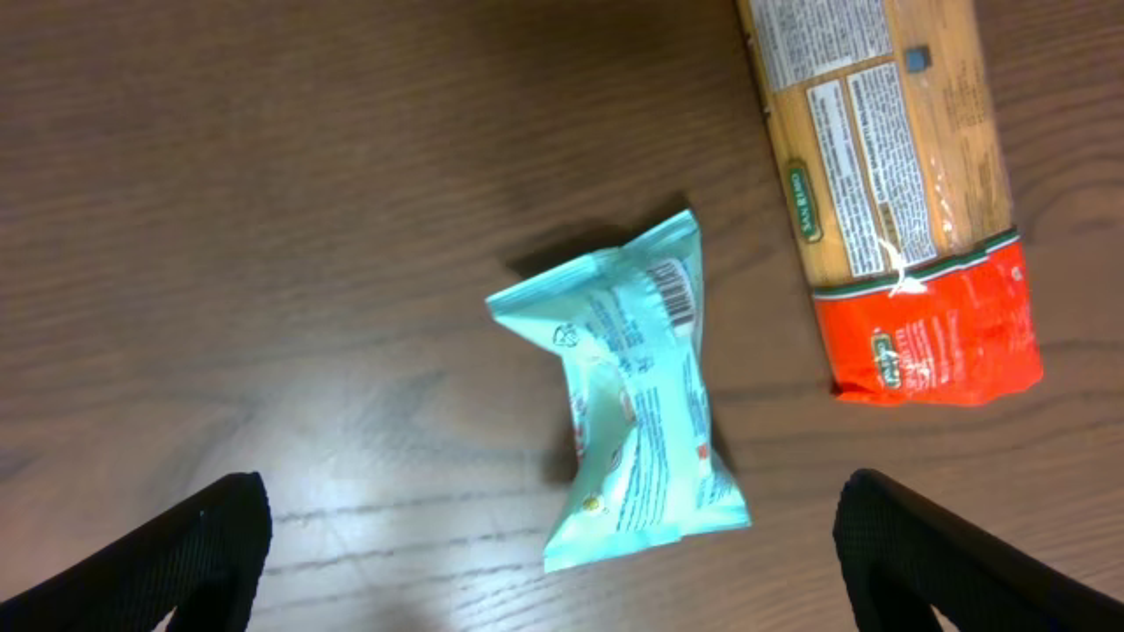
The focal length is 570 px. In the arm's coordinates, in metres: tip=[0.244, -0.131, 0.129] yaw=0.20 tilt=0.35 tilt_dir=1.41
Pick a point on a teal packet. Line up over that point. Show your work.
Teal packet: at (606, 309)
Spot straight below the gripper: (513, 363)
Offset right in the picture ≈ 0.031 m
Offset up in the picture ≈ 0.025 m
Picture right, in the arm's axes = (cos(yaw), sin(yaw)) = (cos(0.20), sin(0.20)) = (0.980, 0.199)
Picture up, in the arm's axes = (-sin(yaw), cos(yaw)) = (-0.199, 0.980)
Move = offset right * picture right + offset up * picture up = 0.031 * (0.980, 0.199) + 0.025 * (-0.199, 0.980) = (0.025, 0.031) m
New position = tip + move = (0.244, -0.131) + (0.025, 0.031) = (0.269, -0.100) m
Distance to move = sqrt(0.025^2 + 0.031^2) = 0.040 m
Lined up before moving (within 0.02 m)? 0.040 >= 0.02, so no
